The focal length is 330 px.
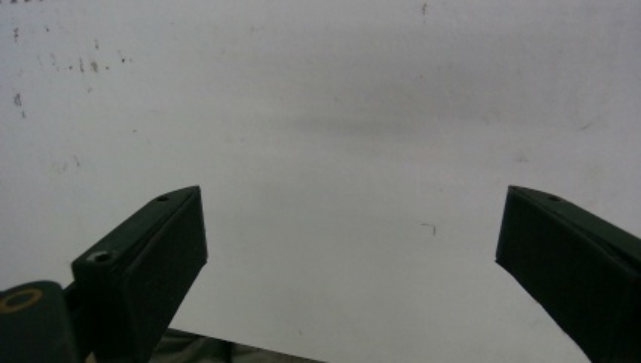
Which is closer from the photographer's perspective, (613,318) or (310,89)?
(613,318)

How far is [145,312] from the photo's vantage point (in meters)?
0.066

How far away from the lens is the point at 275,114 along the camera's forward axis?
0.575ft

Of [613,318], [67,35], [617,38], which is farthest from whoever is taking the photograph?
[67,35]

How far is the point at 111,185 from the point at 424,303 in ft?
0.696

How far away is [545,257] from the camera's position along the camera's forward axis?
0.078 meters

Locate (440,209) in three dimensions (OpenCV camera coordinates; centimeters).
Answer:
(6.0, 1.4, 16.4)

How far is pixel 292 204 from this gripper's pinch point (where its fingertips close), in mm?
78

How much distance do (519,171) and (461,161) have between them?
0.025 meters

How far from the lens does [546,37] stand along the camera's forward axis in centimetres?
13.4

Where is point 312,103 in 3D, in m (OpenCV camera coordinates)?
(-0.004, -0.040, 0.168)

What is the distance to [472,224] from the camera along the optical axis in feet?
0.531

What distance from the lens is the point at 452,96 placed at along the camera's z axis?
15.0cm

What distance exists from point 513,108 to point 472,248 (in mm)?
70

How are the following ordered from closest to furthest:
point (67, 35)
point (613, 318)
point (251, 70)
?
point (613, 318), point (251, 70), point (67, 35)

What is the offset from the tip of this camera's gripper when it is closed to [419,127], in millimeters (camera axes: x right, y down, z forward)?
(39, -32, 45)

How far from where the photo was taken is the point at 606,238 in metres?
0.065

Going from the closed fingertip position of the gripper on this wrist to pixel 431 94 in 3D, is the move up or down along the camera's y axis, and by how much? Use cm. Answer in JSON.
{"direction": "up", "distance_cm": 4.7}

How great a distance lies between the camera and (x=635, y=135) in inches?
5.29

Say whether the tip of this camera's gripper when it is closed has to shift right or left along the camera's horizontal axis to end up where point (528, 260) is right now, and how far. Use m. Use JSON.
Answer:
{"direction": "right", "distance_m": 0.045}

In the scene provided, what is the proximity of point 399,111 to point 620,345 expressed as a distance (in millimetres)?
117

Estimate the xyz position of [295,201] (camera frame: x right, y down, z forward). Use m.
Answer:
(-0.014, 0.012, 0.186)

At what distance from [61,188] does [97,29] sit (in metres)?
0.117

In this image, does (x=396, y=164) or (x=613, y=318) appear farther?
(x=396, y=164)

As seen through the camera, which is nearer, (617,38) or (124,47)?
(617,38)

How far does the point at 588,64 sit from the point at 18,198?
365 mm

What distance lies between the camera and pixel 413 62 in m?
0.150
